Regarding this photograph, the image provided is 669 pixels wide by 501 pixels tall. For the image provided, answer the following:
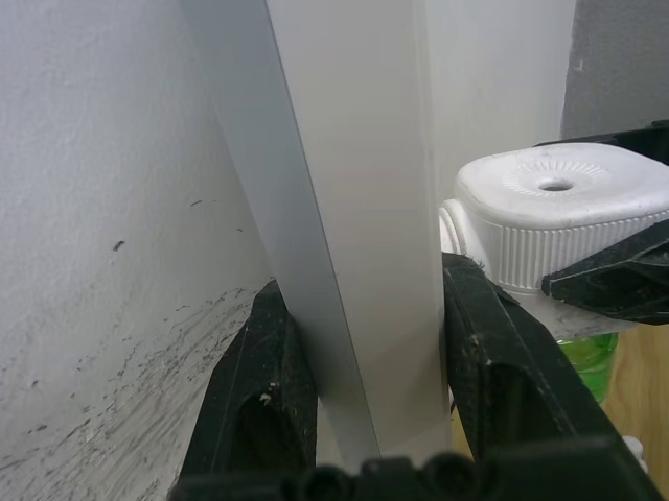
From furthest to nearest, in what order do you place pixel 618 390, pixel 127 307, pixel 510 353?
pixel 618 390 > pixel 127 307 > pixel 510 353

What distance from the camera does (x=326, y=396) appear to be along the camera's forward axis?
8.3 cm

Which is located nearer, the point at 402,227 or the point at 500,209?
the point at 402,227

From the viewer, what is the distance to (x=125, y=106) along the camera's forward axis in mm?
122

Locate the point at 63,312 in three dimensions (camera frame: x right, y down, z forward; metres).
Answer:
(-0.080, 0.018, 0.117)

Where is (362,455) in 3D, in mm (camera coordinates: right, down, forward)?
(5, 44, 89)

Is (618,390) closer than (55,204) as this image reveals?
No

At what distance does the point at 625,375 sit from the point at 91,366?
39.2cm

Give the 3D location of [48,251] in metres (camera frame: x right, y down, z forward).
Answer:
(-0.079, 0.000, 0.110)

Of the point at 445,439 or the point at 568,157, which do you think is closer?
the point at 445,439

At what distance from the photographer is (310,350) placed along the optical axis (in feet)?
0.25

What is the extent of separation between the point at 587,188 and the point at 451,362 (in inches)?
2.64

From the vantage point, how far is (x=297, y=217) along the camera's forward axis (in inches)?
2.44

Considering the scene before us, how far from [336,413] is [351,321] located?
2.8 cm

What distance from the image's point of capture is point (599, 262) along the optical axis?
0.321ft

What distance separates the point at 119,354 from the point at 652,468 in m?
0.34

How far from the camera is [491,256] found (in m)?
0.11

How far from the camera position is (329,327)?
2.76 inches

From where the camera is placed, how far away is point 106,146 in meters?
0.12

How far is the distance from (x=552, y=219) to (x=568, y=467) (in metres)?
0.06

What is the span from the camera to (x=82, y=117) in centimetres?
11.2

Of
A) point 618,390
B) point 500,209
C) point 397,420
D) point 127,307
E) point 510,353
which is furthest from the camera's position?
point 618,390

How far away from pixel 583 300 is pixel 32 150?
0.14 metres
